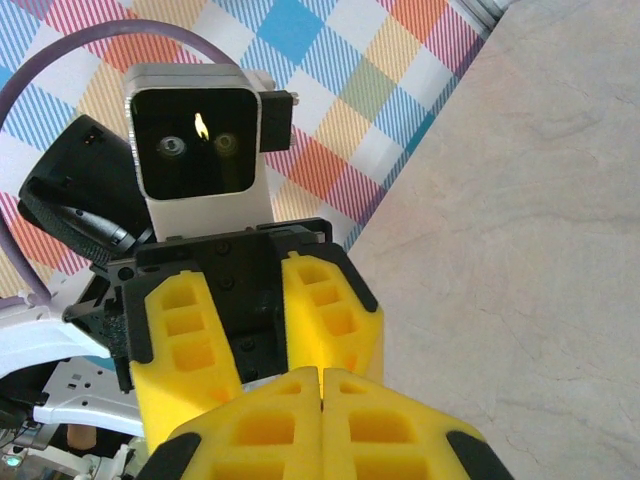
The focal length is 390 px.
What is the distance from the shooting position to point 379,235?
0.682m

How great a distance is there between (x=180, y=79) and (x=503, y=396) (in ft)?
1.215

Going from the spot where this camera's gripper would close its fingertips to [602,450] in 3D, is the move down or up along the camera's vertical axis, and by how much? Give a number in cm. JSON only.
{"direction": "down", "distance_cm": 11.4}

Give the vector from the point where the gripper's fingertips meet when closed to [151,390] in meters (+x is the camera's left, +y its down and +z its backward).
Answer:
(0.043, 0.003, -0.006)

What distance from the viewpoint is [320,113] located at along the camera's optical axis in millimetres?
726

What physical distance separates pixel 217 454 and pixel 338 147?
728 mm

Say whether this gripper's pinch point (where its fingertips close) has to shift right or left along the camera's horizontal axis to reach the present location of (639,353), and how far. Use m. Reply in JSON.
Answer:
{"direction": "right", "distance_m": 0.238}

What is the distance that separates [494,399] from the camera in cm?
36.2

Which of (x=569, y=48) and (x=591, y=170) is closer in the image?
(x=591, y=170)

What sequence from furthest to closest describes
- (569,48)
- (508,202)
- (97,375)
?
1. (569,48)
2. (508,202)
3. (97,375)

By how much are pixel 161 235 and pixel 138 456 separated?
1278 millimetres

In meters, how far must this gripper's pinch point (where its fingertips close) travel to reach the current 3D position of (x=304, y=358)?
0.043

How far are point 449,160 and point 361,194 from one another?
217 mm

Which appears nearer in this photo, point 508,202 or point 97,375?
point 97,375

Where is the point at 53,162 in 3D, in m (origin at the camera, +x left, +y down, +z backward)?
(0.126, -0.038, -0.187)

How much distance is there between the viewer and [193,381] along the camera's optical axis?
0.100 meters

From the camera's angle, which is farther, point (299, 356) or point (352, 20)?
point (352, 20)

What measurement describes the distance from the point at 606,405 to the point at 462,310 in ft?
0.557

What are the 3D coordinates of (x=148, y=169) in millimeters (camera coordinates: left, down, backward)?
(60, -26, -141)

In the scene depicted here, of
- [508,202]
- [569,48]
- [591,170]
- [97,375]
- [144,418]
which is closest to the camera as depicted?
[144,418]

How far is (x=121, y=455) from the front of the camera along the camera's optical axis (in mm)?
1222

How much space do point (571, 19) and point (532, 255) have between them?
36.5 cm

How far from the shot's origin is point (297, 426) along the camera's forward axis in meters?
0.066

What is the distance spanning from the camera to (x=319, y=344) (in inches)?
4.63

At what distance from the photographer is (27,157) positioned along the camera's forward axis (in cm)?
61.3

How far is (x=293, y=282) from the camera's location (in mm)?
137

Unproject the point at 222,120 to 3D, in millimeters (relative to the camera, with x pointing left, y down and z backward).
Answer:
(33, -43, -138)
